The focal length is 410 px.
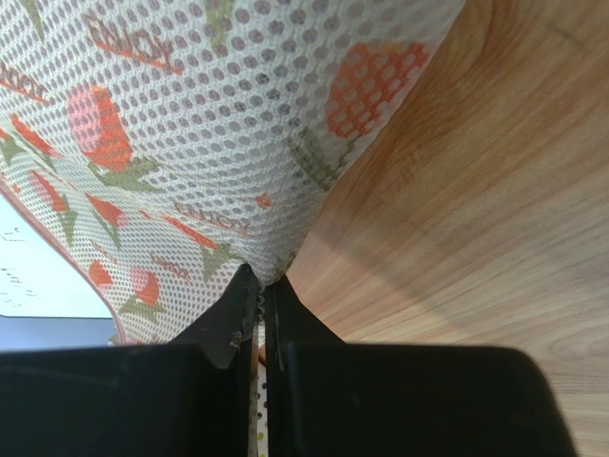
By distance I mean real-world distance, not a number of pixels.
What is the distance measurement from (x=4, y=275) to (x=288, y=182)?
2.528 ft

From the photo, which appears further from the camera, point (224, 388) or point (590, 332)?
point (590, 332)

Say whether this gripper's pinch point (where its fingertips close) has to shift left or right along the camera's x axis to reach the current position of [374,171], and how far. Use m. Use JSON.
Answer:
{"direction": "right", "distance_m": 0.035}

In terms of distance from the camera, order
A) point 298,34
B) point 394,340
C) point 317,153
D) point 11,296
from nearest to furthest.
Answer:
point 298,34, point 317,153, point 394,340, point 11,296

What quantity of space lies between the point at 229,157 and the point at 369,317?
117 mm

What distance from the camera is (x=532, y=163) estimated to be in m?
0.088

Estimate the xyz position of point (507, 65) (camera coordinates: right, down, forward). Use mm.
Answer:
(37, -30, 77)

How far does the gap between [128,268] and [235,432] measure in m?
0.148

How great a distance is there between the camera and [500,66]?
0.257ft

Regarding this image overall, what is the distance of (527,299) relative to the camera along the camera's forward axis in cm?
11.7

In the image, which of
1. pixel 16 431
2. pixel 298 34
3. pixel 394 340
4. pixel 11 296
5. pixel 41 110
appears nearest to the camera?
pixel 16 431

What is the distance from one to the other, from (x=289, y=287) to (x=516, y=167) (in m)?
0.064

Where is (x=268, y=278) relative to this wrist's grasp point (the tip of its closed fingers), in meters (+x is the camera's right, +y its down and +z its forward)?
(0.004, -0.002, -0.026)

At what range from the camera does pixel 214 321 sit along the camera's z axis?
9.0 cm

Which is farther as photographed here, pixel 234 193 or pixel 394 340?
pixel 394 340

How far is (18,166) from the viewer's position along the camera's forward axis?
16.4 centimetres

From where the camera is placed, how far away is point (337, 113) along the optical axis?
0.275 ft

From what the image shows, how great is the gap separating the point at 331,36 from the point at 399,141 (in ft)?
0.131

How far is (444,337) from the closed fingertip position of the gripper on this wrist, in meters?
0.071

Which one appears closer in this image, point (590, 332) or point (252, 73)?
point (252, 73)

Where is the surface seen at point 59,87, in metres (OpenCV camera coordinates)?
(-0.071, -0.041, 0.112)

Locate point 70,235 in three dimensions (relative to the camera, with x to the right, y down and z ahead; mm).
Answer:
(-115, 4, 190)

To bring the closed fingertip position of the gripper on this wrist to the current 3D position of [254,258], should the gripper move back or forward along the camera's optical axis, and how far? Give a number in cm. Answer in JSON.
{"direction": "back", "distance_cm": 2.6}

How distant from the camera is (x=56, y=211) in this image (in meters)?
0.179

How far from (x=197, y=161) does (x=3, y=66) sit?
7.8cm

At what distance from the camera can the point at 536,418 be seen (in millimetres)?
32

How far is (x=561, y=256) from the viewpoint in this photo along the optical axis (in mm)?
100
